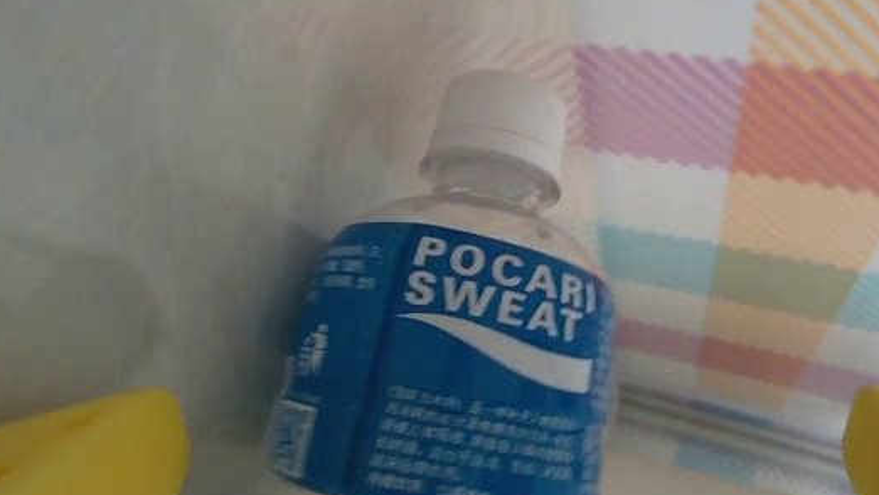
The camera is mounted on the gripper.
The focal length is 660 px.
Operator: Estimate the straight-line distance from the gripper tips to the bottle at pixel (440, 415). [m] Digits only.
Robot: 0.019
